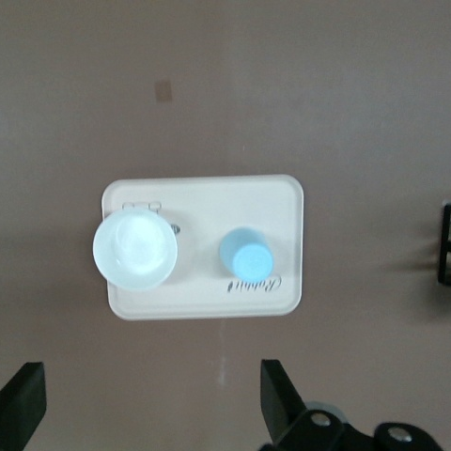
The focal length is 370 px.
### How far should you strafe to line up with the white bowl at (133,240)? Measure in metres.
left by 0.057

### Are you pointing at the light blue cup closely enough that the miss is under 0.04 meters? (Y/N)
N.

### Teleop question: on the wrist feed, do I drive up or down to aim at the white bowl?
up

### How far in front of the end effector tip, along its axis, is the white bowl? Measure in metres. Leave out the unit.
0.392

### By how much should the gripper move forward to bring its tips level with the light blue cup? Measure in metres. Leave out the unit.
0.316

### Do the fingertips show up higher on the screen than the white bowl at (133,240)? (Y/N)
N.

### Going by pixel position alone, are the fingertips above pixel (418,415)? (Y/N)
Y.

